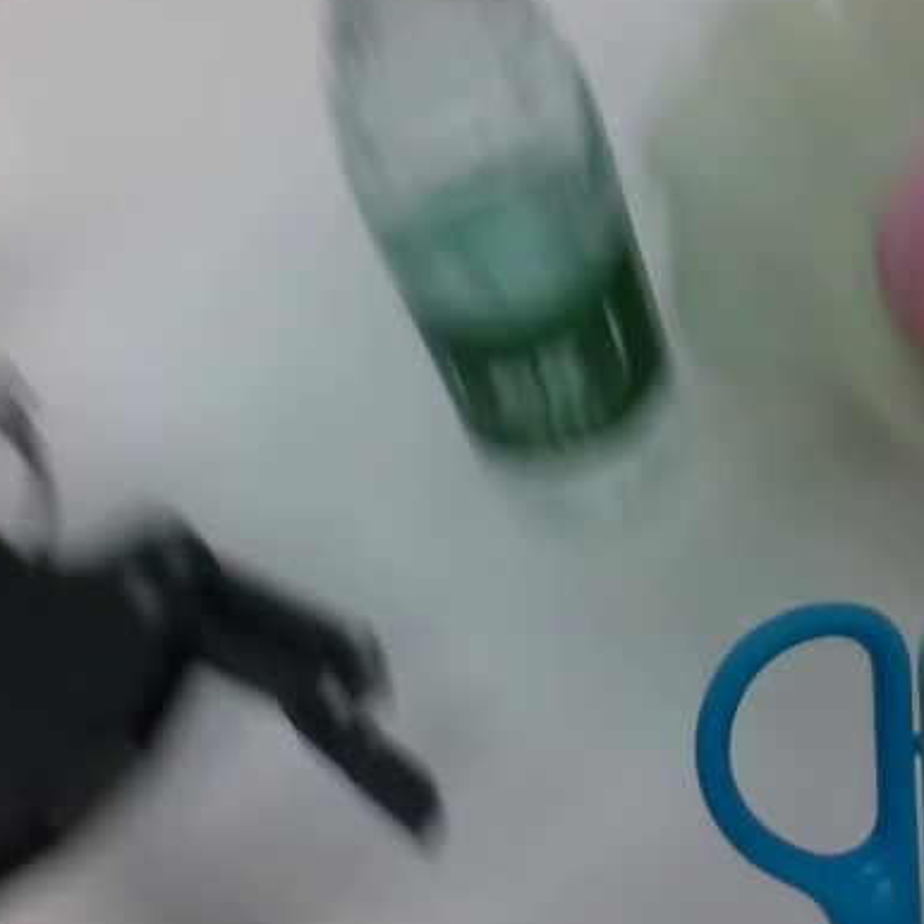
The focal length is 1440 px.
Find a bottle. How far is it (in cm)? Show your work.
Pixel: (511, 276)
Opposite edges: (351, 182), (595, 107)
Size in pixels = √((595 - 351)² + (182 - 107)²) = 255 px
Actual size ≈ 5.6 cm
Depth = focal length · actual size / size in pixels = 1440 · 5.6 / 255 = 31.6 cm
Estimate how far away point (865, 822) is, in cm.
31.6
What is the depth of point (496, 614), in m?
0.372
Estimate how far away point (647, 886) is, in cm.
32.0
